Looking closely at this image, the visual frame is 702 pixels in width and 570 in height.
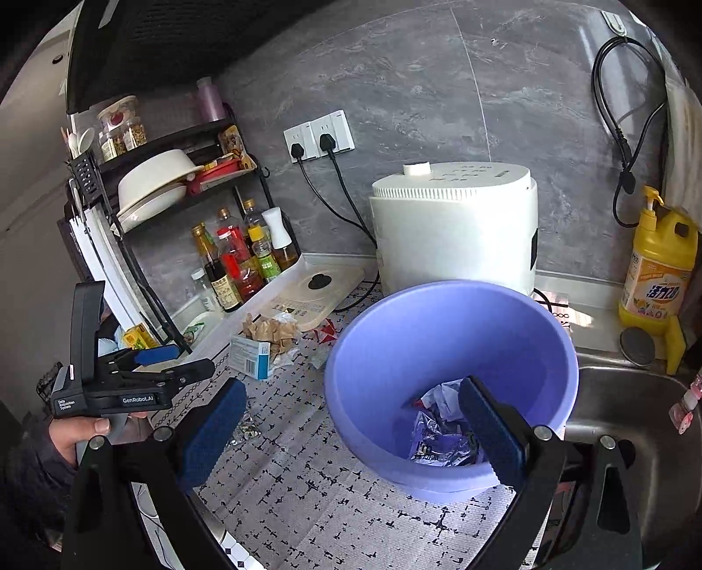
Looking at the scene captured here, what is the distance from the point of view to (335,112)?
1.440ft

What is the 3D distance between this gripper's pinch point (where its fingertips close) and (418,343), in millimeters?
172

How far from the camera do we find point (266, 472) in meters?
0.288

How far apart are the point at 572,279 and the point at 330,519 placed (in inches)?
21.05

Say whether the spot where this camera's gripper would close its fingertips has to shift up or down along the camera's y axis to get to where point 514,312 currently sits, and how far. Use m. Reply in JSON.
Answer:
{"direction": "up", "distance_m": 0.025}

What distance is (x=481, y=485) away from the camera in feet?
0.356

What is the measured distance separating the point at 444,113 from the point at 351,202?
27.8 cm

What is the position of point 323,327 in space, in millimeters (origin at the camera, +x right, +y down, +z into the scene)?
(-55, 53, 526)

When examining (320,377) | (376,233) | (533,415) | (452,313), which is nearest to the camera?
(533,415)

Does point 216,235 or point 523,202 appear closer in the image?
point 523,202

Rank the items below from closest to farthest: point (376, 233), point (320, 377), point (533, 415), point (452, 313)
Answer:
point (533, 415), point (452, 313), point (376, 233), point (320, 377)

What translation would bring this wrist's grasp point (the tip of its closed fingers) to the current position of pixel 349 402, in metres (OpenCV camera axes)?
(-0.002, 0.043, 0.071)

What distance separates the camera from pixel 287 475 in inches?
11.17

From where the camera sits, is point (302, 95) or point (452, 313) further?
point (302, 95)

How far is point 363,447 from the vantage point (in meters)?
0.142

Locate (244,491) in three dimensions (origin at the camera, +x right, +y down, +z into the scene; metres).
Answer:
(-0.138, 0.247, 0.264)

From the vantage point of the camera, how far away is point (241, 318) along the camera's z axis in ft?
1.973

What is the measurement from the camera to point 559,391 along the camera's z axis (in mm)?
140

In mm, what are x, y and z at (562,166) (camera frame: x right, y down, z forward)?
(335, -213, 288)

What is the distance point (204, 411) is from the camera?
0.264 ft

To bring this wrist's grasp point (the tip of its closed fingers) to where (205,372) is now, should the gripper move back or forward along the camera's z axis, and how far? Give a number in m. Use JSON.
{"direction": "forward", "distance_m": 0.081}

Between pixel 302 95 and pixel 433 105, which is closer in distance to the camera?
pixel 433 105

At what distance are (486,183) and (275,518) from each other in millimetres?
430

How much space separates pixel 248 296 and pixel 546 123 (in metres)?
0.733

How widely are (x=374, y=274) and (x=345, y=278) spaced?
0.068 meters

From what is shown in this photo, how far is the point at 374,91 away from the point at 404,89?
61 mm

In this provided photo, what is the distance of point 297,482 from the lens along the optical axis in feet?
0.897
